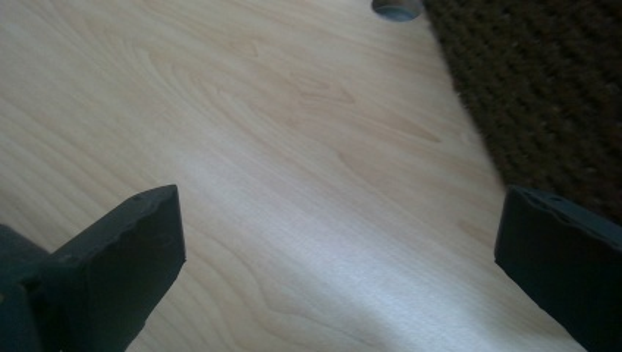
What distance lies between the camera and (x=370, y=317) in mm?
177

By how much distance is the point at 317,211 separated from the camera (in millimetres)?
208

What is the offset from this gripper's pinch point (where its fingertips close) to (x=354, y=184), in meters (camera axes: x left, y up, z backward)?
(-0.021, 0.001, -0.106)

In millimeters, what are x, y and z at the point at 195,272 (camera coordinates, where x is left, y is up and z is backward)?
(69, -58, -191)

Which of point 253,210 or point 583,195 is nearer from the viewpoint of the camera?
point 583,195

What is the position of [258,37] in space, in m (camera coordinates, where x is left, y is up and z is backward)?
(0.048, 0.129, -0.296)

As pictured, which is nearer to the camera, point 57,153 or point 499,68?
point 499,68

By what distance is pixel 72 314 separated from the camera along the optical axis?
0.053m

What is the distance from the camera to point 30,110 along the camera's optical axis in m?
0.257

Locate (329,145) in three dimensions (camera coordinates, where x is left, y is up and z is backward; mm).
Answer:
(-14, 22, -234)

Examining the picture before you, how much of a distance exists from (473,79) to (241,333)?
231 mm

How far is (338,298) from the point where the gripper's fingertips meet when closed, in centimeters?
9.5

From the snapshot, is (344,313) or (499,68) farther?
(499,68)

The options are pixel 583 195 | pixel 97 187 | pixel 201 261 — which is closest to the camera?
pixel 583 195

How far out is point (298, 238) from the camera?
200 mm

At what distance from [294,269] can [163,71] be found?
207 mm

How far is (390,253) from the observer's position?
0.637 feet

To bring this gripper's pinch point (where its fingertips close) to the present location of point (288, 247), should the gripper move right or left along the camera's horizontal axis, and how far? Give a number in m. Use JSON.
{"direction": "left", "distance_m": 0.023}

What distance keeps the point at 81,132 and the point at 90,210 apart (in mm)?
72

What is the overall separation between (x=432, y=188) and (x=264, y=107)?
0.139 m

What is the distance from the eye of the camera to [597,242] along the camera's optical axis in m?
0.061

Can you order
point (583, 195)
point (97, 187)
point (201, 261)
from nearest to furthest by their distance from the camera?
point (583, 195) < point (201, 261) < point (97, 187)

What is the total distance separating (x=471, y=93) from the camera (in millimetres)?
237

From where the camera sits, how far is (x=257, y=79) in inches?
10.57

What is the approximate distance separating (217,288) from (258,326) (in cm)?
3.3

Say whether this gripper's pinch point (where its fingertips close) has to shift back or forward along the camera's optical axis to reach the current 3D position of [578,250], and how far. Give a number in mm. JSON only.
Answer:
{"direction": "back", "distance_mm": 47}

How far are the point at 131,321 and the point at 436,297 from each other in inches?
6.45
